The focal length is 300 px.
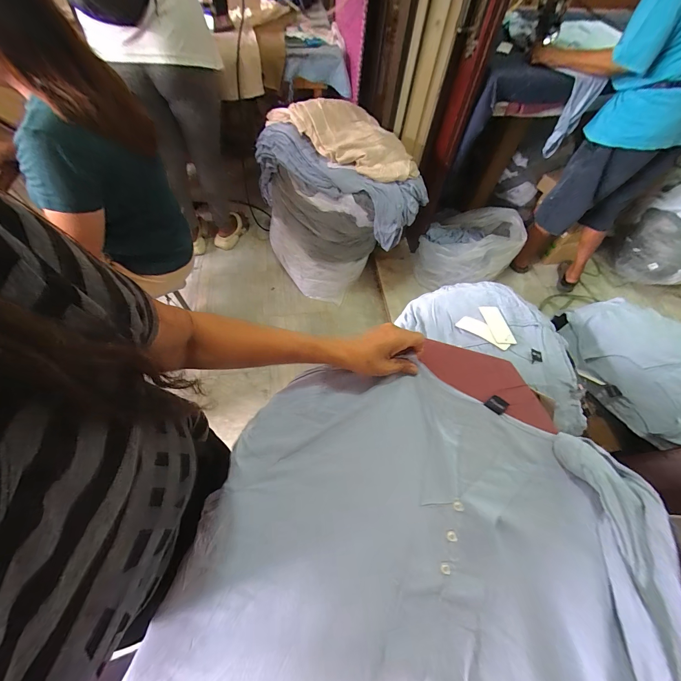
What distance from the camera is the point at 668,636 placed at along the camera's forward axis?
0.28m

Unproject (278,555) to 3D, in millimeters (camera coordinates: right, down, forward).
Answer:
(-70, 243, 337)

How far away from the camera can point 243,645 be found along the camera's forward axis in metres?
0.30

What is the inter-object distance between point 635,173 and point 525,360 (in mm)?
1178

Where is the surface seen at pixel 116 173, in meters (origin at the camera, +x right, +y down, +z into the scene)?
(-0.526, -0.391, 0.701)

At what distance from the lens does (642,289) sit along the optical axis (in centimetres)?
169.6

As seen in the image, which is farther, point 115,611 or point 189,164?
point 189,164

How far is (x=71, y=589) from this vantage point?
16.6 centimetres

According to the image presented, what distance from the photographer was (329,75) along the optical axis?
4.285ft

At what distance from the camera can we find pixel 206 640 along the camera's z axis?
0.30m

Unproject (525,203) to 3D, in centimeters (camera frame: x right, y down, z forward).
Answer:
(105.7, -78.2, 170.8)

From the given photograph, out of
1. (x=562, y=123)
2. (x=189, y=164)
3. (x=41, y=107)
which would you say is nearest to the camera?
(x=41, y=107)

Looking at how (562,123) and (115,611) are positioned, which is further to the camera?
(562,123)

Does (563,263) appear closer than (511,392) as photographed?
No

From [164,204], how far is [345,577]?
930mm

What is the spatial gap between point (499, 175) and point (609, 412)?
1426 mm

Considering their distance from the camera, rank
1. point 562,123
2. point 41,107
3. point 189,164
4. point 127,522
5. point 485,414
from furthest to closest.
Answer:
1. point 189,164
2. point 562,123
3. point 41,107
4. point 485,414
5. point 127,522

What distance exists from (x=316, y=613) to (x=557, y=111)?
170.4cm

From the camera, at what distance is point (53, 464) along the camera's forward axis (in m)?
0.15

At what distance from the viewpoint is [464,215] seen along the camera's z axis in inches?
65.59

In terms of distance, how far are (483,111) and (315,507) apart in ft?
4.66

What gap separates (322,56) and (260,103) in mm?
392

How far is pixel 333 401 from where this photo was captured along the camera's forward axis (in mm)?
423
